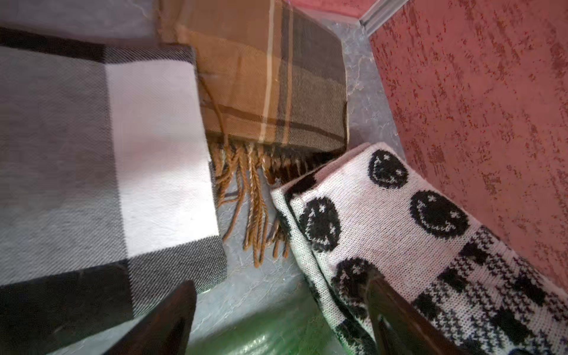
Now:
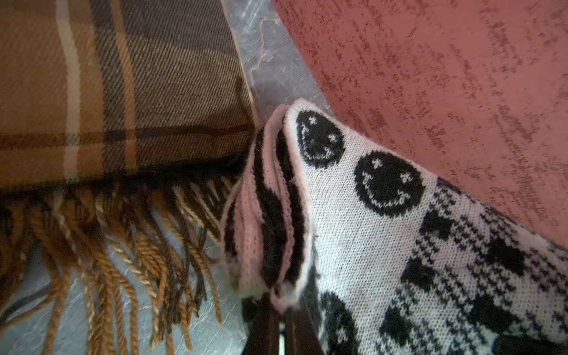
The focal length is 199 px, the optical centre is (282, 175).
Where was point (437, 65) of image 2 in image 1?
[505, 122]
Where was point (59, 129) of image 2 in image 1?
[260, 113]
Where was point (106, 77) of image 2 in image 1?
[281, 89]
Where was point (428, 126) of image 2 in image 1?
[485, 172]
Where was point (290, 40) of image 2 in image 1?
[378, 75]
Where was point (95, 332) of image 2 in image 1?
[251, 224]
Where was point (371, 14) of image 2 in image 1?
[454, 69]
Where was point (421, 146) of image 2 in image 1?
[474, 187]
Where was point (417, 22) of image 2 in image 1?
[495, 84]
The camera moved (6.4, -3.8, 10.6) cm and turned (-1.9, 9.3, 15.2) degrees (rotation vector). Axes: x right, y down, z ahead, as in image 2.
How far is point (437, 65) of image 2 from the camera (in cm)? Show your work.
Match in image 1: (505, 122)
Lens distortion: small, but non-square pixels can throw off triangulation
Estimated depth ≈ 31.0 cm
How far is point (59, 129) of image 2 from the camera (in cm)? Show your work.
Match in image 1: (260, 113)
Lens distortion: small
Corrected for the turn = (260, 113) rotated by (1.9, -9.3, -15.2) degrees = (209, 116)
Shift in x = 209 - 59 = 150 px
Pixels from centre = 209 - 282 = -73 px
Depth = (focal length × move right - pixels from centre × move ahead) / shift = (199 × 6.4 - (-73) × 10.6) / 150 = (1273.6 - (-773.8)) / 150 = 2047.4 / 150 = 13.6 cm
